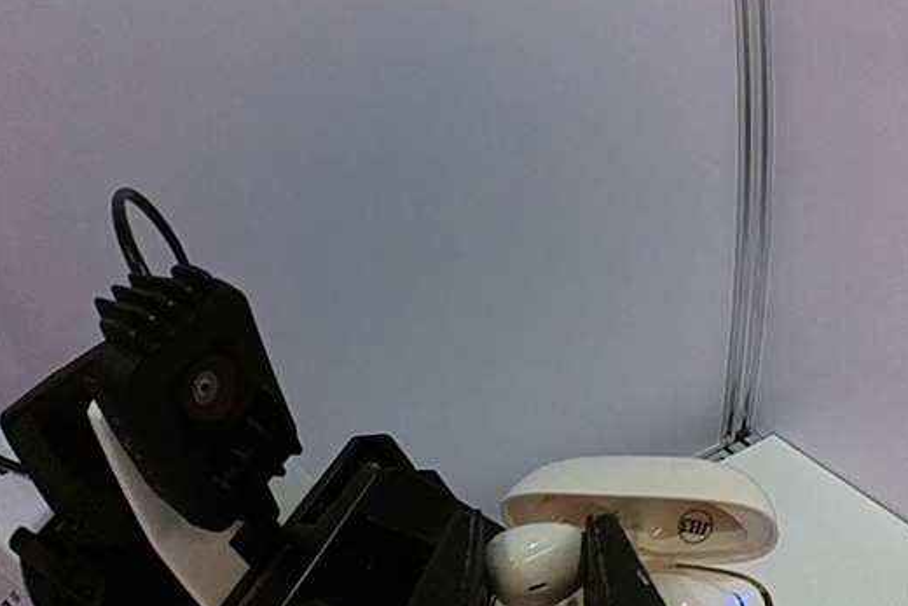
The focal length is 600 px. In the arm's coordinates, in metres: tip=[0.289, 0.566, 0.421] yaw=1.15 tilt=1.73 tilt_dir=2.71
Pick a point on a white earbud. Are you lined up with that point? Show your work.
White earbud: at (533, 561)
Going straight down, the gripper lands at: (533, 539)
Offset right in the picture ≈ 0.001 m
Offset up in the picture ≈ -0.007 m
Picture right, in the arm's axes = (cos(yaw), sin(yaw)) = (cos(1.15), sin(1.15)) = (0.408, 0.913)
Picture up, in the arm's axes = (-sin(yaw), cos(yaw)) = (-0.913, 0.408)
Move = offset right × picture right + offset up × picture up = 0.001 × (0.408, 0.913) + (-0.007) × (-0.913, 0.408) = (0.007, -0.002) m
Target = tip + move = (0.289, 0.566) + (0.007, -0.002) = (0.296, 0.564) m
Distance to move = √(0.007² + (-0.002)²) = 0.007 m
Lined up (within 0.02 m)? 0.007 < 0.02, so yes
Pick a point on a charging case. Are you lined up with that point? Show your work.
Charging case: at (692, 514)
Going straight down, the gripper lands at: (533, 539)
Offset right in the picture ≈ 0.031 m
Offset up in the picture ≈ 0.009 m
Picture right, in the arm's axes = (cos(yaw), sin(yaw)) = (cos(1.15), sin(1.15)) = (0.408, 0.913)
Picture up, in the arm's axes = (-sin(yaw), cos(yaw)) = (-0.913, 0.408)
Move = offset right × picture right + offset up × picture up = 0.031 × (0.408, 0.913) + 0.009 × (-0.913, 0.408) = (0.004, 0.032) m
Target = tip + move = (0.289, 0.566) + (0.004, 0.032) = (0.293, 0.598) m
Distance to move = √(0.004² + 0.032²) = 0.032 m
Lined up (within 0.02 m)? 0.032 ≥ 0.02, so no
